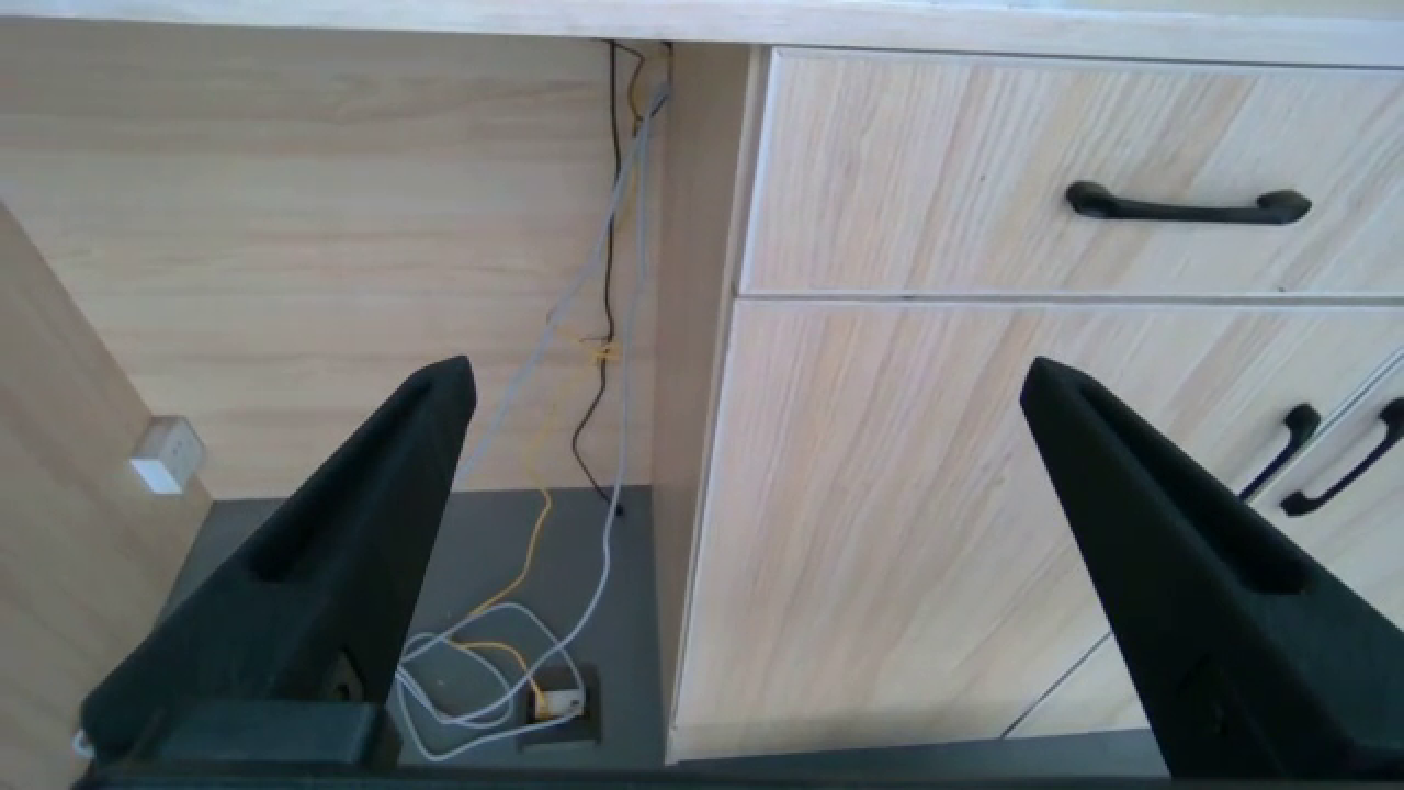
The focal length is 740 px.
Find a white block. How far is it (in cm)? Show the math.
Location: (167, 457)
Edges: (151, 488), (187, 422)
Size in pixels = √((187 - 151)² + (488 - 422)²) = 75 px
Real size ≈ 10.4 cm
Depth = focal length × real size / size in pixels = 740 × 10.4 / 75 = 102.6 cm
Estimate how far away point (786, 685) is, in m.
0.765
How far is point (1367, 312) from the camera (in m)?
0.418
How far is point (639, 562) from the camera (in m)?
1.212
